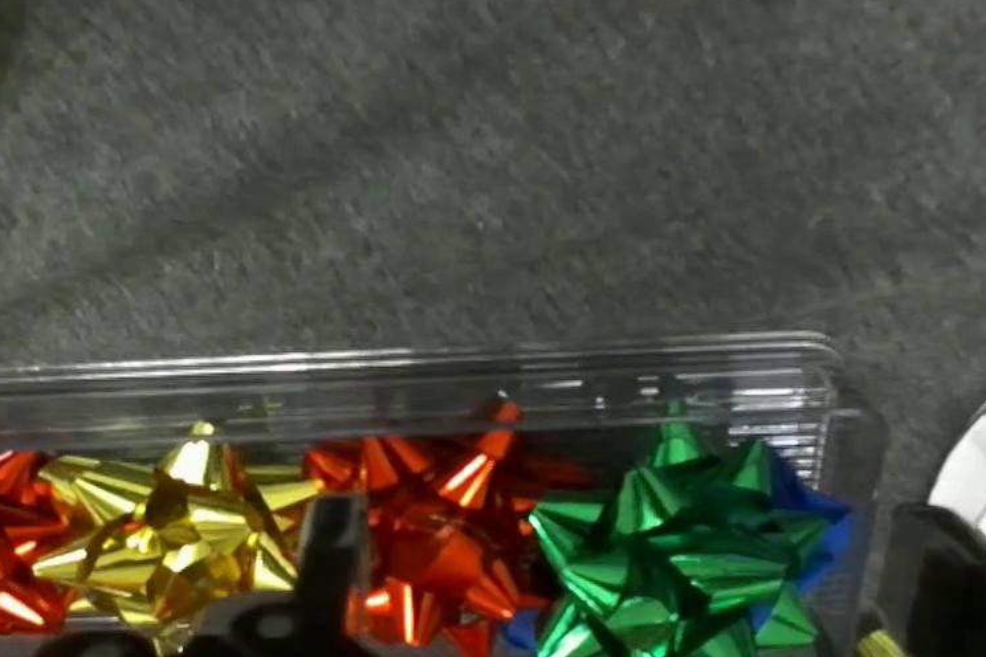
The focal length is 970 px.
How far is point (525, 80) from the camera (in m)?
0.196
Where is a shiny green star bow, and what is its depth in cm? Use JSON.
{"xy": [685, 555], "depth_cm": 19.7}
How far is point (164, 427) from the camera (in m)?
0.234
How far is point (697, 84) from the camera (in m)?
0.196
